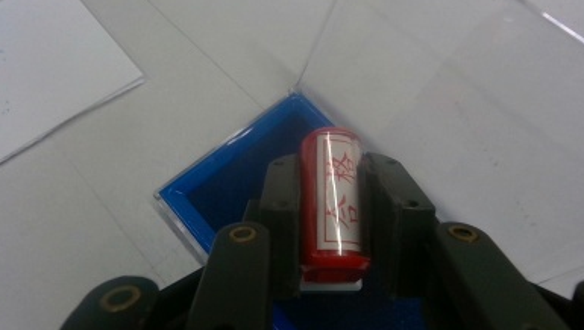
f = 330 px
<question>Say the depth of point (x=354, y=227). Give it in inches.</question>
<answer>3.5 inches</answer>
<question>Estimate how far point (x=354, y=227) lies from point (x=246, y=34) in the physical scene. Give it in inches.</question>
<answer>6.2 inches</answer>
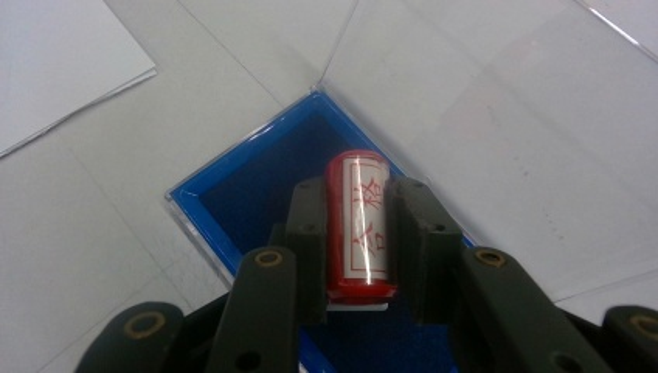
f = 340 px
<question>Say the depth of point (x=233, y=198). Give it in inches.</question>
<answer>5.5 inches</answer>
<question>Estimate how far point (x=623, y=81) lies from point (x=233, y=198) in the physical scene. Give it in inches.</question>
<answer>9.1 inches</answer>
